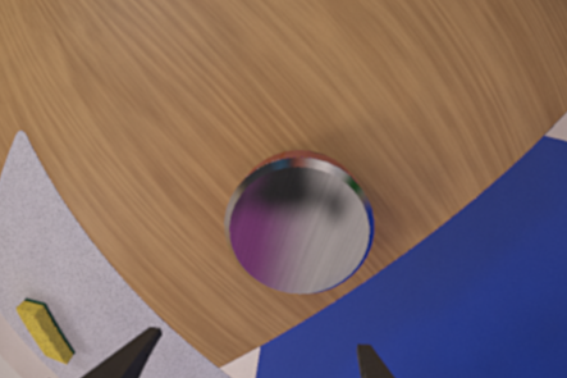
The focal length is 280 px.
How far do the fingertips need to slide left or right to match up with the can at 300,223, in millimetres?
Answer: 17 mm right
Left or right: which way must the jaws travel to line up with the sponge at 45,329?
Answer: left
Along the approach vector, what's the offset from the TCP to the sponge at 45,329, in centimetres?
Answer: 7.0 cm
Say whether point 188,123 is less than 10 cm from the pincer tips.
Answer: no
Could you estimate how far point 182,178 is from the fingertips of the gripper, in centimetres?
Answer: 12.2 cm
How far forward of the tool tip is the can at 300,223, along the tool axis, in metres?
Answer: 0.060 m
